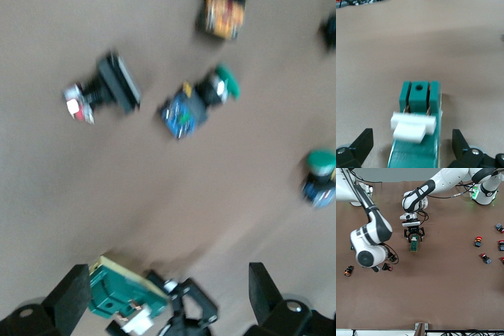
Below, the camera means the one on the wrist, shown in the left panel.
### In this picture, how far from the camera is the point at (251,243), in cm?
The point at (251,243) sits about 40.5 centimetres away.

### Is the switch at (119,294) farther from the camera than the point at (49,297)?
Yes

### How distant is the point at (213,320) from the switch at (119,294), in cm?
About 13.6 centimetres, straight-line.

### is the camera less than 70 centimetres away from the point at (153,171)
Yes

